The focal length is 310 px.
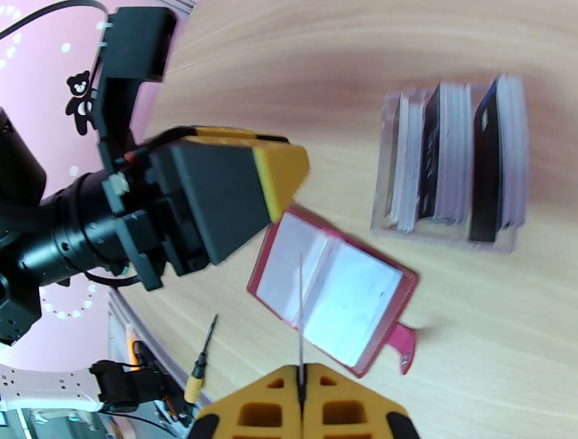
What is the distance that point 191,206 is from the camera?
13.1 cm

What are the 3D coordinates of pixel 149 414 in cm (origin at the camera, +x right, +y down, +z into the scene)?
(-31.5, 39.5, 48.4)

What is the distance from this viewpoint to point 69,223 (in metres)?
0.13

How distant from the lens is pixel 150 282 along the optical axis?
132 millimetres

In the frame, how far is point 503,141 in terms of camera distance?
12.5 centimetres

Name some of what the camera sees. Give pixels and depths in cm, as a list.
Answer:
- credit cards (449, 165): 15.5 cm

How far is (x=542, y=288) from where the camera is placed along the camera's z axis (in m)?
0.16

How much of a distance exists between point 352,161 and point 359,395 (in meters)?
0.23

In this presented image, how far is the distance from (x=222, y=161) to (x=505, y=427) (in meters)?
0.28

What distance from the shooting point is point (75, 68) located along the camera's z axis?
0.43 m

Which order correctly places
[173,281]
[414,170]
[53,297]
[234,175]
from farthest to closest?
[53,297]
[173,281]
[414,170]
[234,175]

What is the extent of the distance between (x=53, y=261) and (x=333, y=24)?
0.35 m

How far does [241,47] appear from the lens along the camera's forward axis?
38.9 cm

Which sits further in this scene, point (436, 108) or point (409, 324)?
point (409, 324)

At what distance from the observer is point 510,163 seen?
123 millimetres

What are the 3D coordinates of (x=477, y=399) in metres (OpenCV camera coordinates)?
(0.145, 0.140, 0.179)

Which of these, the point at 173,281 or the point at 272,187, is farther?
the point at 173,281

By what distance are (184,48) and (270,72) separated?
1.033ft
